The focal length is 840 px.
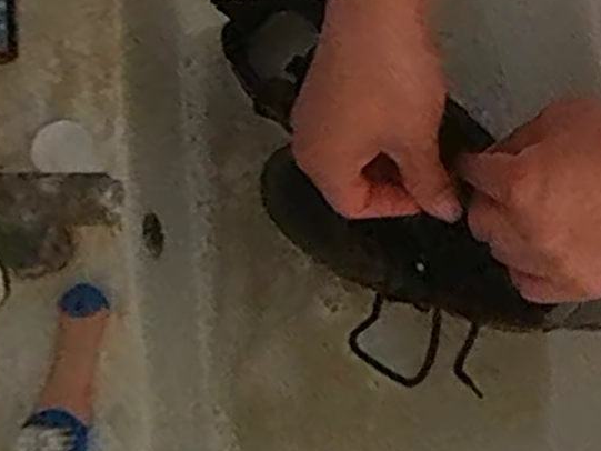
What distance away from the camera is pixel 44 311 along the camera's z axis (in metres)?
0.589

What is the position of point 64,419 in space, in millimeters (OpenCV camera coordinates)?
(-131, 112, 550)

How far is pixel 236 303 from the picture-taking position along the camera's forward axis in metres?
0.662

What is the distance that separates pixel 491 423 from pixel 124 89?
1.146 feet

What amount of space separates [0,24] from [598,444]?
0.500 meters

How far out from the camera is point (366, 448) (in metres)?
0.625

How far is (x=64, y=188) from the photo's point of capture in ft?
1.585

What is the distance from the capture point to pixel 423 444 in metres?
0.617

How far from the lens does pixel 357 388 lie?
637 millimetres

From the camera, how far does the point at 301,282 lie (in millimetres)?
656

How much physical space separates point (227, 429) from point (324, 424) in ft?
0.228

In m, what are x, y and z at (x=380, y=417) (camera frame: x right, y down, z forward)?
(0.061, 0.140, 0.629)

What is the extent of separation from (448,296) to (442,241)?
3.2 centimetres

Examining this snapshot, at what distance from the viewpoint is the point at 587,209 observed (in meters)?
0.367

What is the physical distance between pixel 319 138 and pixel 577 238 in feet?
0.420

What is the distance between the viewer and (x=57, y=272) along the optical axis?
1.937 feet

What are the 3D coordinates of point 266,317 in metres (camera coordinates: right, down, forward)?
(-0.021, 0.068, 0.657)

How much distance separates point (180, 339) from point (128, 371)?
0.079 m
